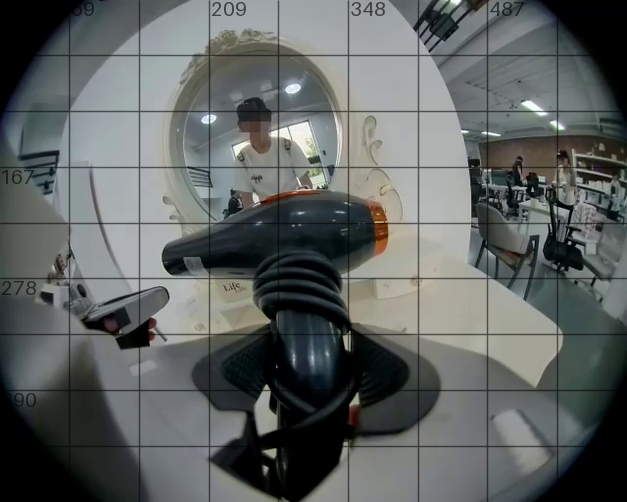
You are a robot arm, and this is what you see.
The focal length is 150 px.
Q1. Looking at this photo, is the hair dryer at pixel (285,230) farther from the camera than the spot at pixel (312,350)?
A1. Yes.

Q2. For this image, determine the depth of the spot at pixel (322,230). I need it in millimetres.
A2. 112 mm.

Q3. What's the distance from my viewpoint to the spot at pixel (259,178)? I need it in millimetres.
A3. 981 mm.

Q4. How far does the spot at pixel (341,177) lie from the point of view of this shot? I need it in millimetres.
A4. 325 mm.

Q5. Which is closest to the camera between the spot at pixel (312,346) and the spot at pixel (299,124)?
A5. The spot at pixel (312,346).

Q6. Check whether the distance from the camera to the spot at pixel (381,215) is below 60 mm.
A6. No.

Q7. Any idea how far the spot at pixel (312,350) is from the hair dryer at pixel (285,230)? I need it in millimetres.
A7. 84 mm.

